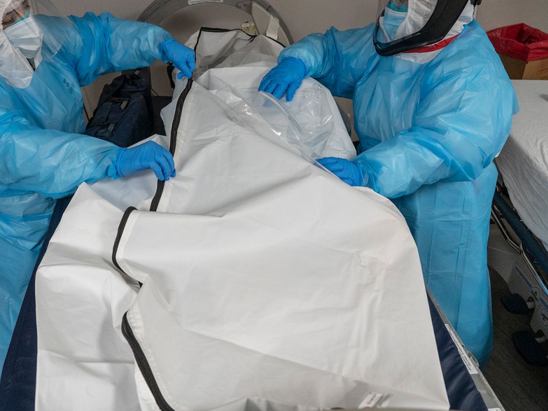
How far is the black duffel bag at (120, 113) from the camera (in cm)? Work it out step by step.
Edge pixels: (124, 72), (124, 147)
Actual span ≈ 24.4 cm
Span in the image = 147 − 72 = 75 px
Focal length ≈ 500 px
Depth = focal length × actual span / span in the image = 500 × 24.4 / 75 = 162.7 cm
